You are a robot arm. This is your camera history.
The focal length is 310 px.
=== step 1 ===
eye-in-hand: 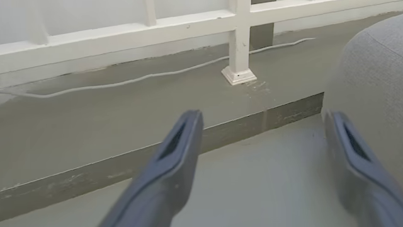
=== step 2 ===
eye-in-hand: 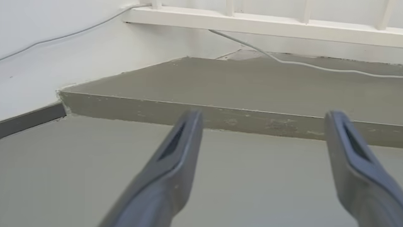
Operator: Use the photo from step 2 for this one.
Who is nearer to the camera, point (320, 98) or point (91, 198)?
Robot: Point (91, 198)
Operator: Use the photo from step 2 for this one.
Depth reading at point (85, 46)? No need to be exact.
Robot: 82 centimeters
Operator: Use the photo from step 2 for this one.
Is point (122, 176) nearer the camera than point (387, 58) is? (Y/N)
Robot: Y
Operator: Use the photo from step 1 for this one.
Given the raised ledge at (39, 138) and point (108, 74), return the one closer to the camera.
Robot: The raised ledge at (39, 138)
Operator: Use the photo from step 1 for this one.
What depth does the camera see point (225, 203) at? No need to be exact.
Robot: 61 centimeters
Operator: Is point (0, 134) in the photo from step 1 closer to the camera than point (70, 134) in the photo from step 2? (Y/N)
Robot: Y
